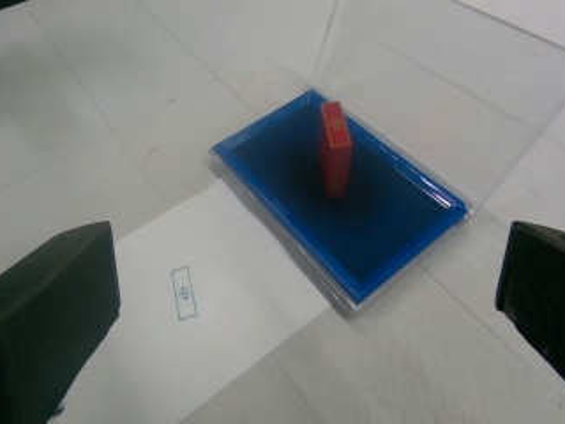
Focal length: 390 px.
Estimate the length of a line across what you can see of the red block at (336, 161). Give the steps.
Physical span: about 5.1 cm
Opposite edges: (336, 101), (336, 196)
Span in pixels = 196 - 101 = 95 px
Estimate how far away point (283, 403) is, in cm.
17.6
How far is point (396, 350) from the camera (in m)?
0.184
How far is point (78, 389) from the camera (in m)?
0.187
